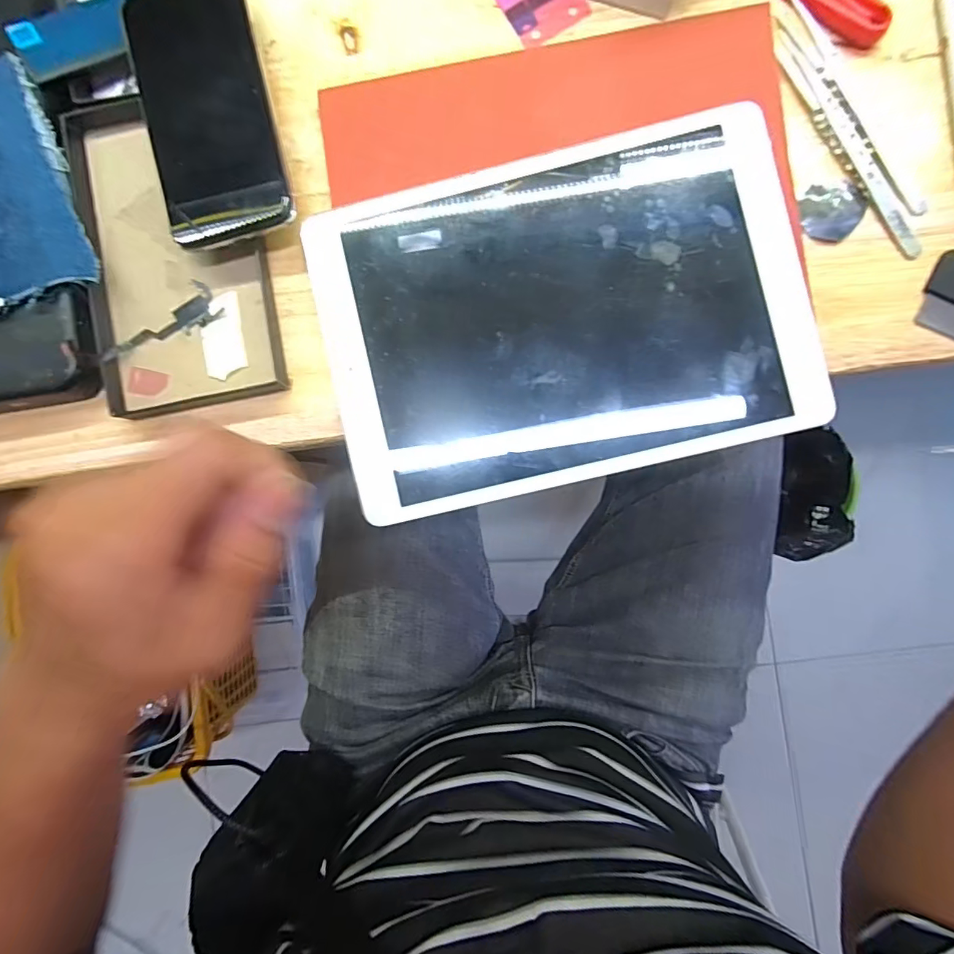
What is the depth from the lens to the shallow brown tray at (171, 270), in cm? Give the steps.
Opposite edges: (135, 98), (189, 410)
Actual span across the line of sight ≈ 17.6 cm
Span in the image = √((189 - 135)² + (410 - 98)²) = 317 px
Focal length ≈ 470 px
Distance = focal length · actual span / span in the image = 470 · 17.6 / 317 = 26.1 cm
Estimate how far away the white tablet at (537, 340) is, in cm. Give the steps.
Opposite edges: (331, 376), (800, 258)
Actual span across the line of sight ≈ 25.1 cm
Span in the image = √((800 - 331)² + (376 - 258)²) = 484 px
Distance = focal length · actual span / span in the image = 470 · 25.1 / 484 = 24.4 cm
